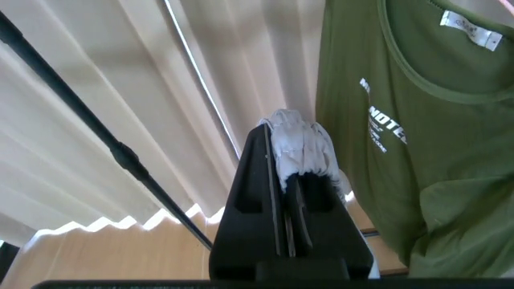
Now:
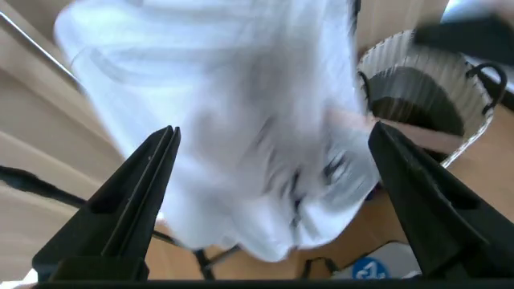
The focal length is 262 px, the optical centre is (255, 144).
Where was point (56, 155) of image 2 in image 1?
[156, 137]
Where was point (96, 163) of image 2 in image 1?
[184, 156]
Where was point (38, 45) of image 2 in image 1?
[186, 38]
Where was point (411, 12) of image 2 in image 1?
out of view
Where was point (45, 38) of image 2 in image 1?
[194, 34]
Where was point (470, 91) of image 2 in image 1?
out of view
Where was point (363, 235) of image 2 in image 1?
out of view
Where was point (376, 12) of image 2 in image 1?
out of view
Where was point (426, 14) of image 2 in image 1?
out of view
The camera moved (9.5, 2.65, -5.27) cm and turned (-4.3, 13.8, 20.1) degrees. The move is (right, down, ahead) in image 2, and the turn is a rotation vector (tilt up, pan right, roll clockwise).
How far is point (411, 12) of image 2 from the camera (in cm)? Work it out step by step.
In image 1: out of view, so can't triangulate
Depth by eye ≈ 86.4 cm
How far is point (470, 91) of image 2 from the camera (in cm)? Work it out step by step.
In image 1: out of view, so can't triangulate
Depth by eye ≈ 70.2 cm
